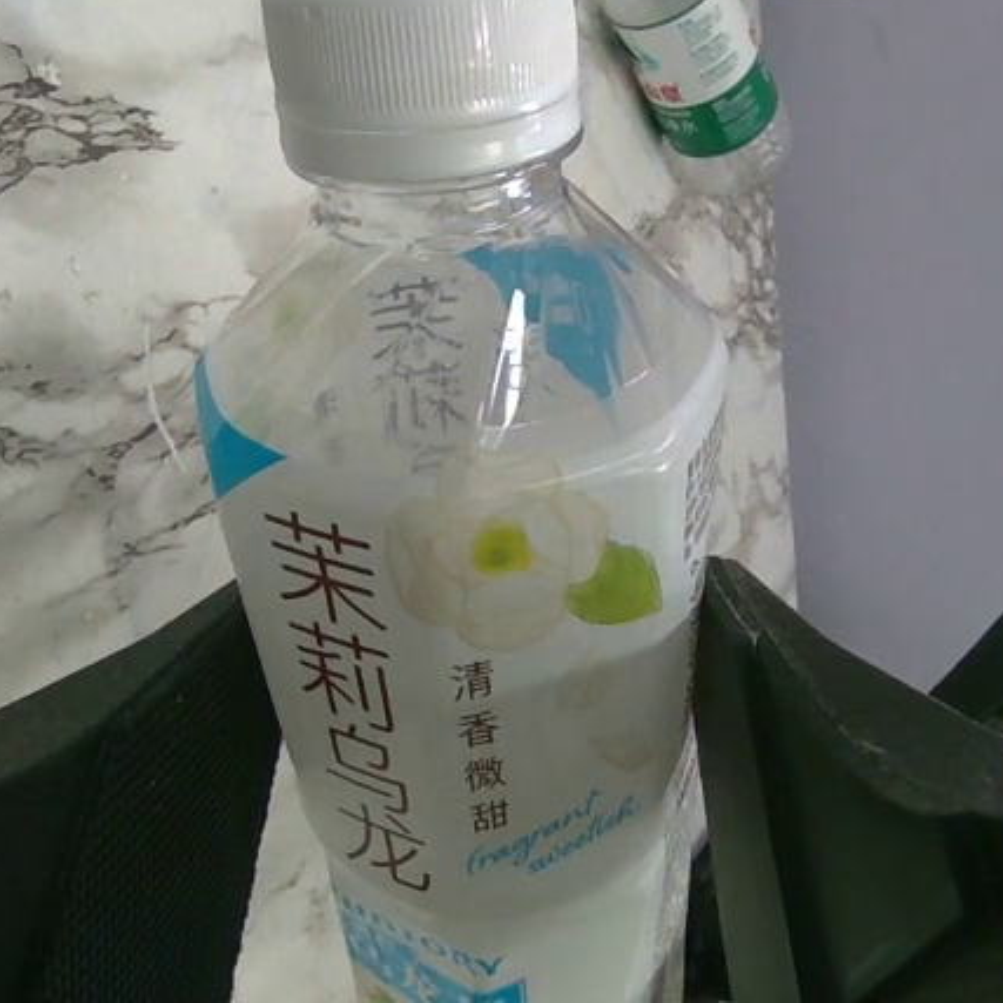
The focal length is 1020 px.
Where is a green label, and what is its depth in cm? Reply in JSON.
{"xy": [708, 128], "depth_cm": 52.7}
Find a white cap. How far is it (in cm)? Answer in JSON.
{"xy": [423, 38], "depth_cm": 9.0}
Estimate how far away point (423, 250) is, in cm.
10.3
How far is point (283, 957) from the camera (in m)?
0.306
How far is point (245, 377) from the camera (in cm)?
10.3
